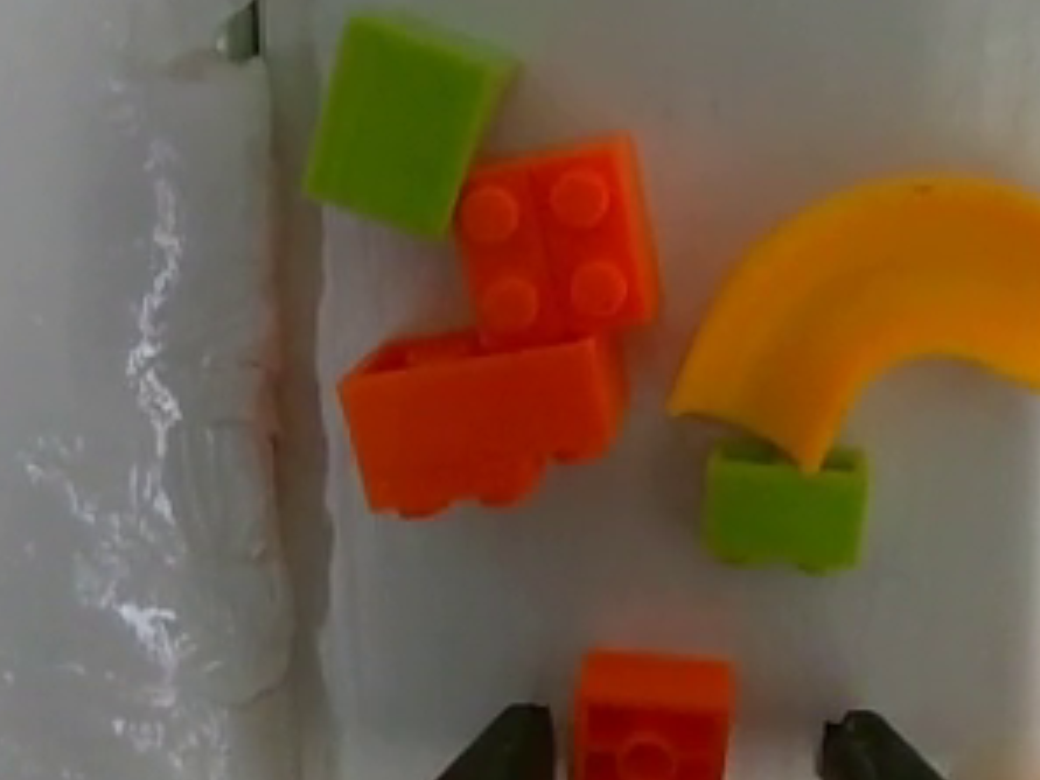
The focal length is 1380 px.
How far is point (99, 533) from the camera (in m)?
0.138
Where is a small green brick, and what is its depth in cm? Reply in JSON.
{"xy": [411, 103], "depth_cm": 11.5}
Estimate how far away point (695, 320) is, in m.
0.133
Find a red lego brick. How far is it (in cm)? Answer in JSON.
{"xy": [653, 711], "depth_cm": 13.9}
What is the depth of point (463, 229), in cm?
12.0
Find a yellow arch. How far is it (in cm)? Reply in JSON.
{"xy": [908, 267], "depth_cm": 12.6}
